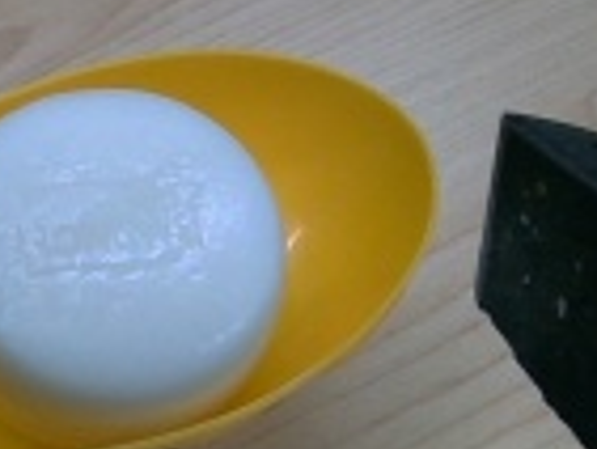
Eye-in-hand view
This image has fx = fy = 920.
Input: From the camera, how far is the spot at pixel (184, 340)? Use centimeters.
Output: Approximately 15.4cm.
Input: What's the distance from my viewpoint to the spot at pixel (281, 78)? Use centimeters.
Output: Roughly 19.7cm from the viewpoint.
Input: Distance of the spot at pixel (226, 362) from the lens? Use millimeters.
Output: Maybe 158mm.
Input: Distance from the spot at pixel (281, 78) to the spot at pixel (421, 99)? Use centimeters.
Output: approx 8.3cm
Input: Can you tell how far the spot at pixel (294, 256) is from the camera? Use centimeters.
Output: Approximately 19.7cm.
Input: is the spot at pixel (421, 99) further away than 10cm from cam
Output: yes
